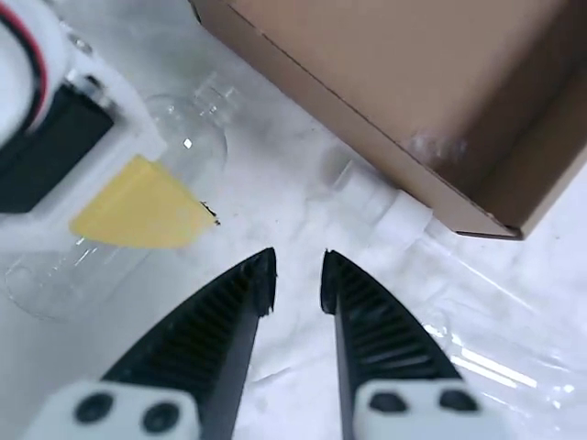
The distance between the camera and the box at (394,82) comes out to 8.8 in.
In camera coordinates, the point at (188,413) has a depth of 2.9 in.
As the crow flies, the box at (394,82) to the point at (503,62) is 2.4 in.
